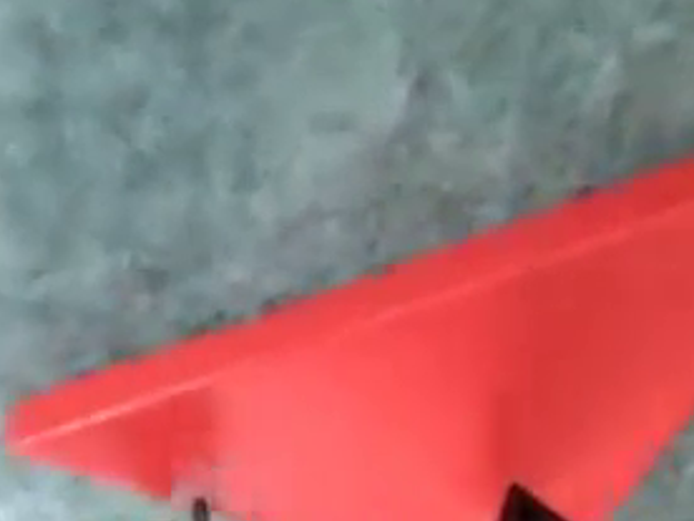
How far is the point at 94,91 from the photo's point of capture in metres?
0.094

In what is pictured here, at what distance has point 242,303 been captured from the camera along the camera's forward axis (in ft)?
0.351

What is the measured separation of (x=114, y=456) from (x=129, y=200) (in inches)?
1.04

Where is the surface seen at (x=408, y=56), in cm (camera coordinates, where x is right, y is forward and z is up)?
(0.5, 9.8, 1.7)

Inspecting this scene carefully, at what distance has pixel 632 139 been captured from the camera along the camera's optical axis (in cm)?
10.9

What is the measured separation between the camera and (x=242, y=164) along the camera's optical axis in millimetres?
99

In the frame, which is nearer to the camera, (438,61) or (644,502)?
(438,61)

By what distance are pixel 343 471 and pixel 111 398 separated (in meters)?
0.027

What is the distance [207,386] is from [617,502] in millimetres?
56

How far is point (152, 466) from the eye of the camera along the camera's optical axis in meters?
0.111

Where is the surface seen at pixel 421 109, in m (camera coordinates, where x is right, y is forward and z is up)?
(0.006, 0.101, 0.013)

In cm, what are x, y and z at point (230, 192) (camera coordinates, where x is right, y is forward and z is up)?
(-1.0, 10.1, 0.6)

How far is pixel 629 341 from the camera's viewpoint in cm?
11.9

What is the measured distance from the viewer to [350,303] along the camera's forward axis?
108 millimetres

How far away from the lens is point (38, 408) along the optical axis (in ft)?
0.348

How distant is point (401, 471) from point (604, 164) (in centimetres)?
3.8

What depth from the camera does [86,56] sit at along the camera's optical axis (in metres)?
0.092

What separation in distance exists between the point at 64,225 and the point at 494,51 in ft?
0.130
